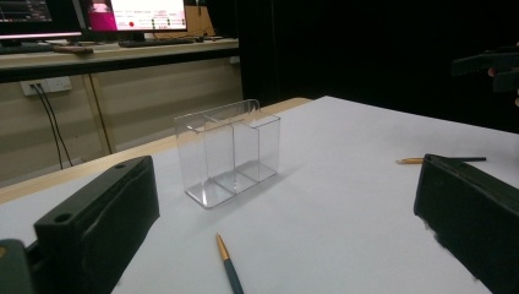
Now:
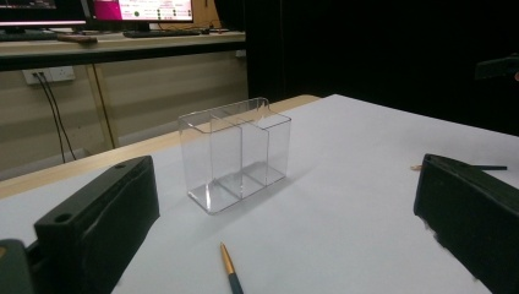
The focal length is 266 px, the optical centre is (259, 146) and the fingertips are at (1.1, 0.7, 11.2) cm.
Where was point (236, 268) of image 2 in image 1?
[231, 255]
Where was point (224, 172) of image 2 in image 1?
[219, 170]
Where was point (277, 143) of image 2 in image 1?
[268, 142]
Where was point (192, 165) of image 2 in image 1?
[189, 165]
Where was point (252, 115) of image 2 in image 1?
[243, 116]
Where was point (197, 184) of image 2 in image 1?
[193, 182]
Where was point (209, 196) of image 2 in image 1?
[205, 193]
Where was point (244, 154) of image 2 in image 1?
[236, 153]
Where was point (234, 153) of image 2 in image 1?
[227, 152]
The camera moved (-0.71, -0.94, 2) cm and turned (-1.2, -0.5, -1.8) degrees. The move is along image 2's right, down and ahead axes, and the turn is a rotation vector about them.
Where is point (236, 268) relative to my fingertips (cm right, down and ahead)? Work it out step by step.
Match in image 1: (231, 255)
Lens distortion: small
With the camera's turn undone = (231, 255) rotated by (1.2, 0.5, 1.8) degrees = (230, 248)
Shift in y = 248 - 268 = -20 px
Pixels from centre = 248 - 146 = 102 px
Depth = (focal length * move down - pixels from centre * move ahead) / shift = (266 * (-0.94) - 102 * 2) / (-20) = (-250.04 - 204) / (-20) = -454.04 / (-20) = 22.7 cm
Right of the camera = (x - centre x) * depth / focal length = (236 - 259) * 22.7 / 266 = -2.0 cm
Down from the camera = (y - centre y) * depth / focal length = (268 - 146) * 22.7 / 266 = 10.4 cm
From the fingertips = (right, down, depth) - fingertips = (-2.0, 10.4, 22.7) - (1.1, 0.7, 11.2) = (-3.1, 9.7, 11.5) cm
Is that point where the fingertips would close? no
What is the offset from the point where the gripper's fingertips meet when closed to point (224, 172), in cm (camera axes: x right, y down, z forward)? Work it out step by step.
Match in image 1: (219, 170)
Lens distortion: small, but the point shifts too little to triangulate reliably
Depth ~ 28.1 cm
Right of the camera = (x - centre x) * depth / focal length = (224 - 259) * 28.1 / 266 = -3.7 cm
Down from the camera = (y - centre y) * depth / focal length = (172 - 146) * 28.1 / 266 = 2.7 cm
From the fingertips = (right, down, depth) - fingertips = (-3.7, 2.7, 28.1) - (1.1, 0.7, 11.2) = (-4.8, 2.0, 16.9) cm
Is that point where the fingertips would close? no
